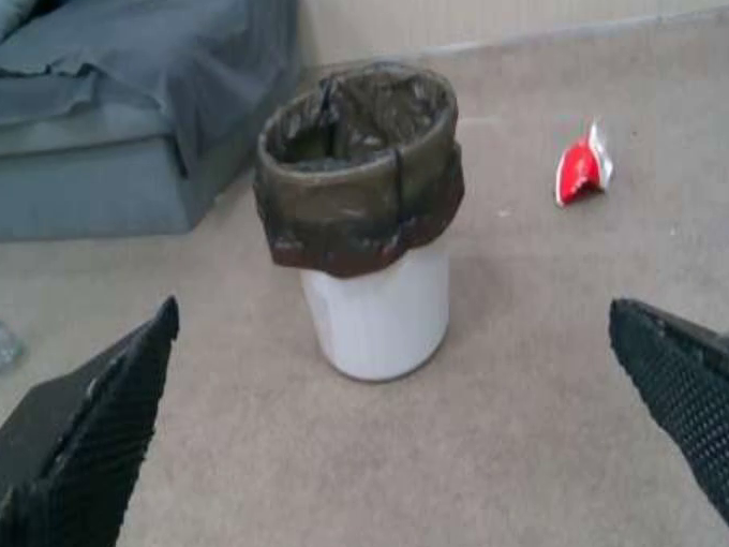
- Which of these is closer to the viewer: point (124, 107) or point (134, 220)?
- Point (124, 107), by the look of it.
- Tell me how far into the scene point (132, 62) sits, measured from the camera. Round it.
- The depth is 102cm.
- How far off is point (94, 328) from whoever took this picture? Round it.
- Maybe 95cm.
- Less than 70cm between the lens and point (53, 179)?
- Nope.
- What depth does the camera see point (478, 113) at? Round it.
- Roughly 128cm from the viewpoint.
